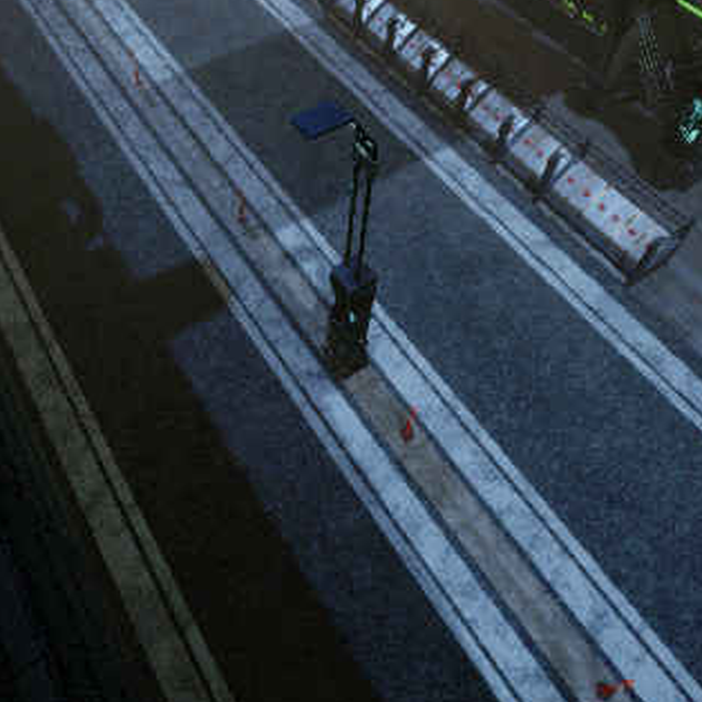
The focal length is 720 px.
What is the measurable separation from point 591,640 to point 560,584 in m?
0.72

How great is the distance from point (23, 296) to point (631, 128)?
41.4ft

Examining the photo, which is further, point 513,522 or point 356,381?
point 356,381

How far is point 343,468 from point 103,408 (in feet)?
12.7

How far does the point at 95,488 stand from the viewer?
10.7 meters

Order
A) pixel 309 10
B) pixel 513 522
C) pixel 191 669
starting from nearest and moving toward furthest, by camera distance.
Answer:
pixel 191 669, pixel 513 522, pixel 309 10

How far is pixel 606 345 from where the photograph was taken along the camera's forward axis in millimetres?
12504

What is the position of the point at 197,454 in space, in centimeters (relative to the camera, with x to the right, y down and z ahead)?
(-237, 152, 1103)

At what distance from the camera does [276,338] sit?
39.7 feet

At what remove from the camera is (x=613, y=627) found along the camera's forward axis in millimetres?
10389

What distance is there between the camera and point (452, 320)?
12.5 m

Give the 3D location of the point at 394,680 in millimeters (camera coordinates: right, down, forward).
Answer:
(485, 4079, 9840)

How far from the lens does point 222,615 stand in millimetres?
10006

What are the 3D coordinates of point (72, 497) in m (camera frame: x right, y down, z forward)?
(-4.12, 2.10, 10.56)

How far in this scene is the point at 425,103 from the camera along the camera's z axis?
1513cm

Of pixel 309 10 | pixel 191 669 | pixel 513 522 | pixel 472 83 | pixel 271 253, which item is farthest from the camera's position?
pixel 309 10

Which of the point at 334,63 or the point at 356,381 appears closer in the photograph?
the point at 356,381

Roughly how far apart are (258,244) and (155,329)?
8.17 feet

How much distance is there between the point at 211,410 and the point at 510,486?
4.65 metres

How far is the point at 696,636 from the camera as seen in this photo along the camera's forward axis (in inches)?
410

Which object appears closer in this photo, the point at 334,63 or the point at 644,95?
the point at 644,95

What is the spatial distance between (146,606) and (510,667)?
189 inches

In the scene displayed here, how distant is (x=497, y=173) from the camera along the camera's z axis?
14291 millimetres
